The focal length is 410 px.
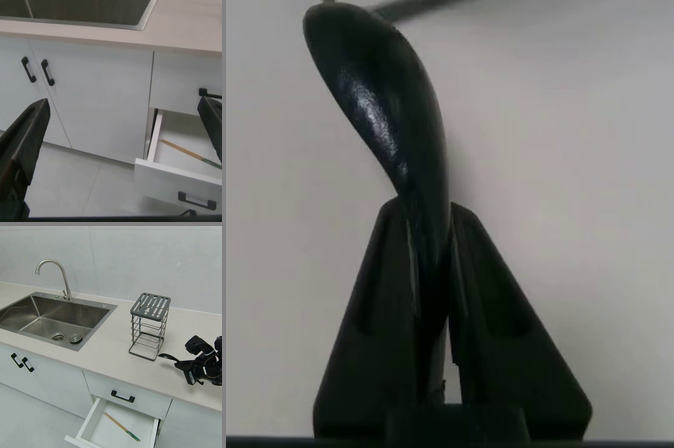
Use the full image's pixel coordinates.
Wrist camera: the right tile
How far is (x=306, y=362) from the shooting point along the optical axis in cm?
15.7

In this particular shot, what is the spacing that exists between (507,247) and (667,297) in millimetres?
84

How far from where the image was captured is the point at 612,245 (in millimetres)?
213

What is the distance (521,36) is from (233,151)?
16.8 centimetres

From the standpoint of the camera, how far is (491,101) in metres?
0.218

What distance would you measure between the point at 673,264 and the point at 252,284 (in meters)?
0.201

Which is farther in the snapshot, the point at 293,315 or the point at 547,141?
the point at 547,141

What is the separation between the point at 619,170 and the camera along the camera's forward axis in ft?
0.746

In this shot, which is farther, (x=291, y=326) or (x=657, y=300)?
(x=657, y=300)

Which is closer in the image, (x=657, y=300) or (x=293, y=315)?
(x=293, y=315)

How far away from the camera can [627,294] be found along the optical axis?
0.207m

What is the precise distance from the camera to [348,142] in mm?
188

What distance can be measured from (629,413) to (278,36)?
24.2 centimetres

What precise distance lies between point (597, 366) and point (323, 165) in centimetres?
15.4

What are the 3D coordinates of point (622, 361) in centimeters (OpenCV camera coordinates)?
(7.7, 6.3, 19.7)

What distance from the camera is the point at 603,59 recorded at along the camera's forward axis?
248 millimetres

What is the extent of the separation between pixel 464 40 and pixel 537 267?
127mm

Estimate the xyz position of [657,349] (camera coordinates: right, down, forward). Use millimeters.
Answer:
(96, 58, 204)

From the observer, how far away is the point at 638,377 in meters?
0.197

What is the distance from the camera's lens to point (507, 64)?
228mm

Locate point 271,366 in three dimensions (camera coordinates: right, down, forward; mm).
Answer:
(-70, 56, 153)
